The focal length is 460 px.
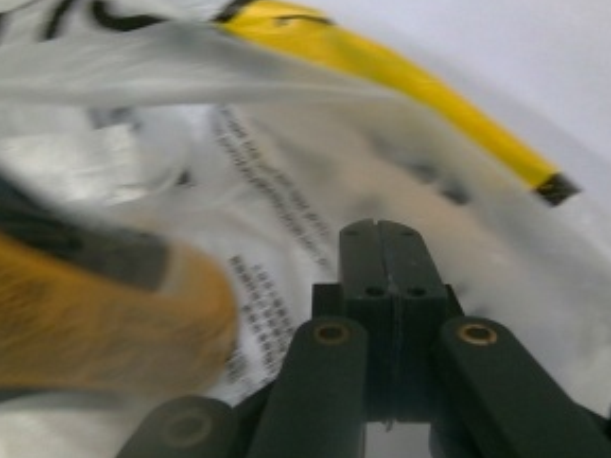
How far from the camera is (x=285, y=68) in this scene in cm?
17.5

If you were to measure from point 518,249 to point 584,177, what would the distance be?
0.117 feet

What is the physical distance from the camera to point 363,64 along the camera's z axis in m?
0.167

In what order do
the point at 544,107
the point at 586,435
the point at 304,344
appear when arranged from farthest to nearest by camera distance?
the point at 544,107, the point at 304,344, the point at 586,435

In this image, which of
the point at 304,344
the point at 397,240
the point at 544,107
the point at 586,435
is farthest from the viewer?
the point at 544,107

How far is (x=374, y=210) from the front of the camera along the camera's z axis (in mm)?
161

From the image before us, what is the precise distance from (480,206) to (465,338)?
0.086m

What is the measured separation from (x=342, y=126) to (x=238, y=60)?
0.053 m

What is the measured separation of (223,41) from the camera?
189 millimetres

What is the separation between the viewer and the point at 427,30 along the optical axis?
179 millimetres

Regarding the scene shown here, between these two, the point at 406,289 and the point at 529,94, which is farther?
the point at 529,94

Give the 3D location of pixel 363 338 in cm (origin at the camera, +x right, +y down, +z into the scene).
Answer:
(0.9, 1.7, 6.9)

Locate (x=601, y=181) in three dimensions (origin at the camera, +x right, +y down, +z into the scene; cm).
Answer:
(9.7, -1.6, 14.5)

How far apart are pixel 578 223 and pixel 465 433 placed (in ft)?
0.319

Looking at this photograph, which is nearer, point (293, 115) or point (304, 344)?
point (304, 344)

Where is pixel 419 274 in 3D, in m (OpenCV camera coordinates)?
(0.022, 0.009, 0.086)

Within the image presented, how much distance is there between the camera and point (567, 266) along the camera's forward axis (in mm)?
133

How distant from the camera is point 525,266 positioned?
0.454ft

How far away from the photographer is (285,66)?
17.5 cm

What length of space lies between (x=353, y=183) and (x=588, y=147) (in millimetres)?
80

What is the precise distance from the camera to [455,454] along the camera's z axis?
65 millimetres

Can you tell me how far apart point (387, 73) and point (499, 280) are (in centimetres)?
8.2

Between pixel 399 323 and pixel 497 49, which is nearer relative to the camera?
pixel 399 323
